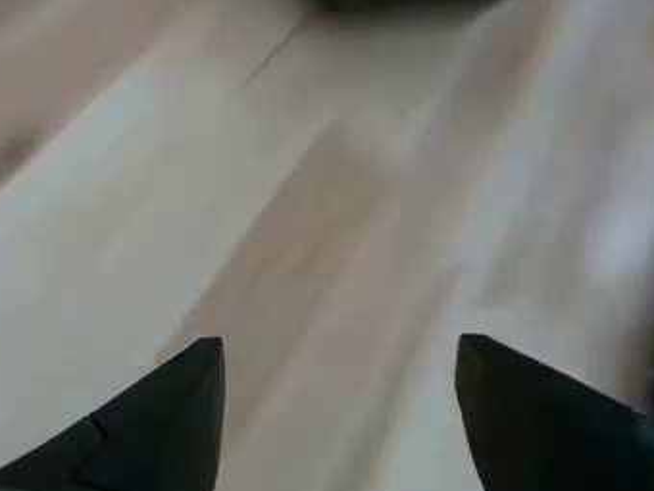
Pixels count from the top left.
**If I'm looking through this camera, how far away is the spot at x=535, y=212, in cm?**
36.5 cm or so.

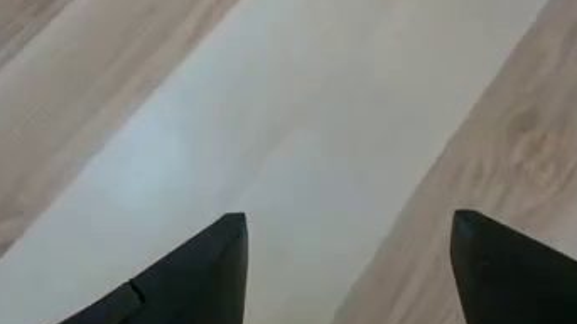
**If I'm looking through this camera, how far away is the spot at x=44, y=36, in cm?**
18.3 cm or so.

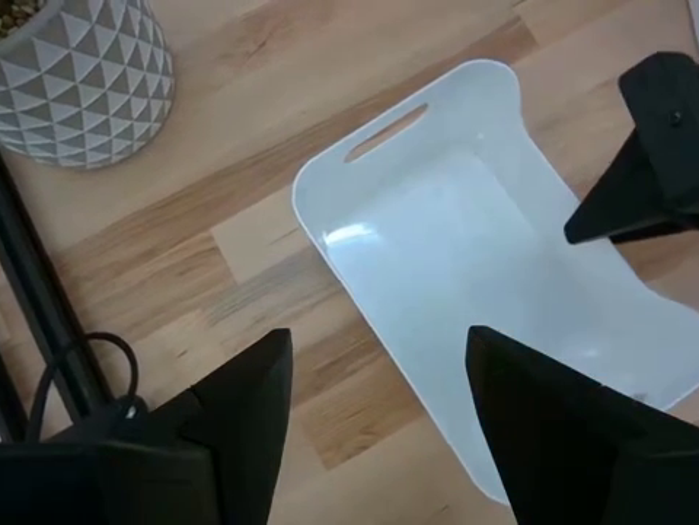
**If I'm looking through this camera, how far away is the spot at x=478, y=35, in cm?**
34.2 cm or so.

